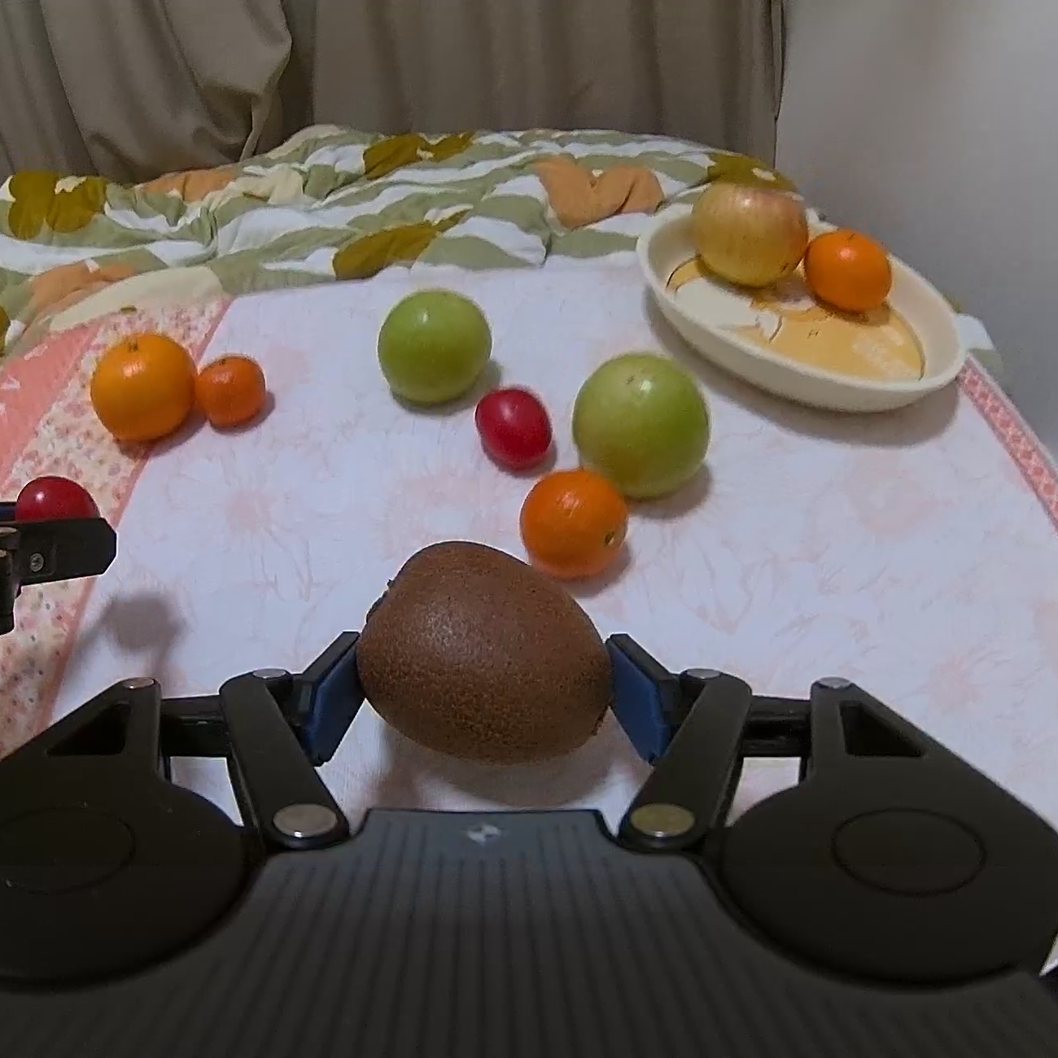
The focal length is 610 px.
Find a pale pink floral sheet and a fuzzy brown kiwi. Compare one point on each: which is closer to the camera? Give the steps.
Pale pink floral sheet: pixel (798, 570), depth ≈ 20.9 cm
Fuzzy brown kiwi: pixel (486, 651), depth ≈ 11.5 cm
Comparison: 11.5 < 20.9
Closer: fuzzy brown kiwi
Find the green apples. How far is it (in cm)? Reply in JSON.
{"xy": [640, 424], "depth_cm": 20.8}
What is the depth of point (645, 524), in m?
0.229
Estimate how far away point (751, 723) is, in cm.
8.5
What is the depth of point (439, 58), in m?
1.129
